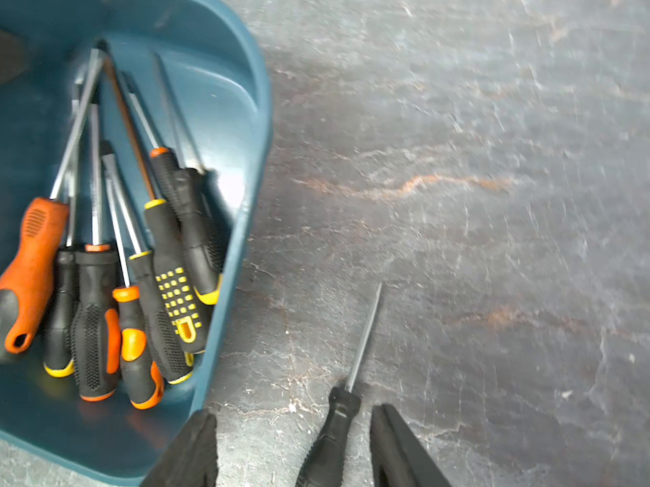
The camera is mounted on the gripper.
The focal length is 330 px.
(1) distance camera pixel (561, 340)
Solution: Approximately 239mm.
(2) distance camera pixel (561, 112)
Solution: Approximately 309mm.
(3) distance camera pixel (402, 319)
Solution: Approximately 248mm.
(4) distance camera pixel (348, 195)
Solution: Approximately 287mm.
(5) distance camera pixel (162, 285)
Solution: Approximately 195mm.
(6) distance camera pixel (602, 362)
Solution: Approximately 234mm.
